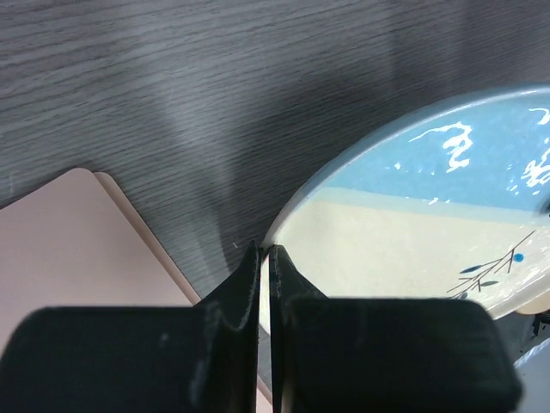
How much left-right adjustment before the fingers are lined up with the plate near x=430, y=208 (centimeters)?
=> Close to 8.4 cm to the right.
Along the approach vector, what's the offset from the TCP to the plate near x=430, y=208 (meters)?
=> I'd say 0.029 m.
